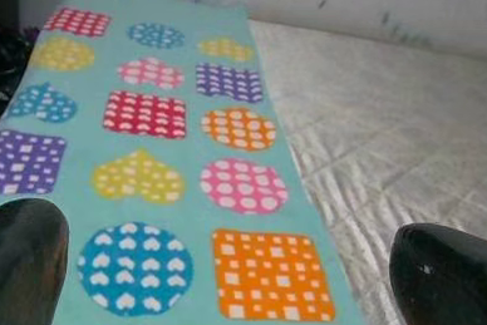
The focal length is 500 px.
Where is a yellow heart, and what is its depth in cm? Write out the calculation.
Pixel: (137, 175)
Edges: (96, 170), (183, 179)
Size in the image = sqrt((183 - 96)**2 + (179 - 170)**2) = 87 px
Physical size ~ 12.0 cm
Depth = focal length * physical size / size in the image = 500 * 12.0 / 87 = 69.0 cm
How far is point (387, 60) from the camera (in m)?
1.25
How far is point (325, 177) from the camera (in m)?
0.78
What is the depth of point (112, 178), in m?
0.68
